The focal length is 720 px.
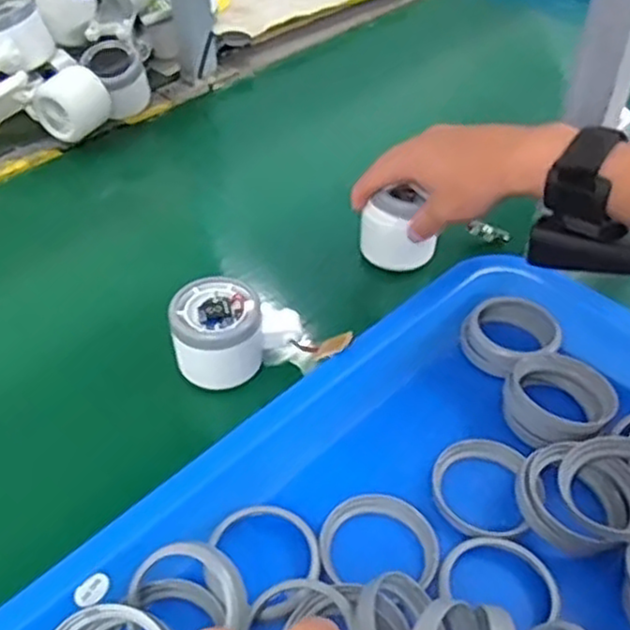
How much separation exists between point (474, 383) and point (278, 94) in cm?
50.6

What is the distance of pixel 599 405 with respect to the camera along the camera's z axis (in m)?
0.436

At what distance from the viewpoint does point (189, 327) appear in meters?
0.445

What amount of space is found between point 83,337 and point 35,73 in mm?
264

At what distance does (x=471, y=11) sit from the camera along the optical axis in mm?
1074

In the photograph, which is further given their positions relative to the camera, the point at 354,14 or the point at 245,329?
the point at 354,14

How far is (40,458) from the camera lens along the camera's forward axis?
731 millimetres

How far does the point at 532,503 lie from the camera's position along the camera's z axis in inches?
14.68

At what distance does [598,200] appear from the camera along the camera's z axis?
0.406m

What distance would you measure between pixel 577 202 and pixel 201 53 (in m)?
0.482

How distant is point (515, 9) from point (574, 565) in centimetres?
97.3

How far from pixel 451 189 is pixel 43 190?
40.5 centimetres

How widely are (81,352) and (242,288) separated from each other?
326mm

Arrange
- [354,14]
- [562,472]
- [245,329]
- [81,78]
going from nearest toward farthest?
1. [562,472]
2. [245,329]
3. [81,78]
4. [354,14]

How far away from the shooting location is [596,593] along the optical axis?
36.5cm

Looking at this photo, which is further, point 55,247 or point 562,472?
point 55,247

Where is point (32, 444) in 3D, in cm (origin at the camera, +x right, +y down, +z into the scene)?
(-28.9, 13.3, 72.6)

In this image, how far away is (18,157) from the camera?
66.8 cm

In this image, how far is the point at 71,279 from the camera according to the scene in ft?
2.336

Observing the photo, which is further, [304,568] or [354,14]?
[354,14]

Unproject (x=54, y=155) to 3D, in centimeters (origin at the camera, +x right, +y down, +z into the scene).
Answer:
(-24.9, -15.3, 67.9)

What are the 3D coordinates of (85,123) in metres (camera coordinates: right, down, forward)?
(-0.217, -0.181, 0.672)

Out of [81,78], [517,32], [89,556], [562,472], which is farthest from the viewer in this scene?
[517,32]
